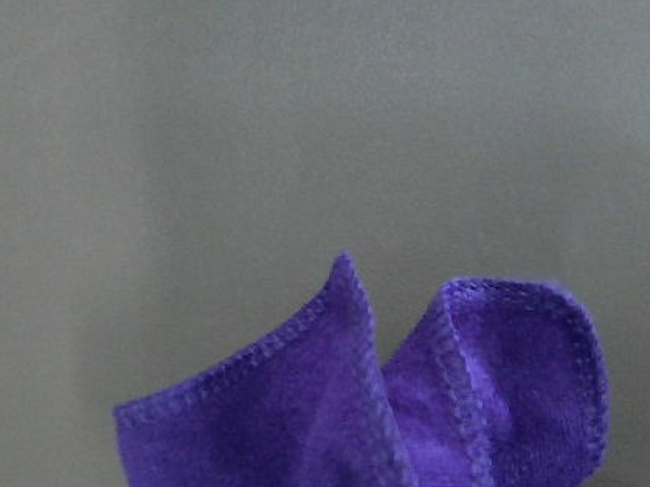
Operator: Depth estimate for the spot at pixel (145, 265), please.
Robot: 20 cm.
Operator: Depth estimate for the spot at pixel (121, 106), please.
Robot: 20 cm.
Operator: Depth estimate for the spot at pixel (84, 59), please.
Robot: 20 cm.
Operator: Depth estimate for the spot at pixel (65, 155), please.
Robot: 20 cm.
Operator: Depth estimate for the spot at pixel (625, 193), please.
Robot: 19 cm.
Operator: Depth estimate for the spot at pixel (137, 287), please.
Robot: 20 cm.
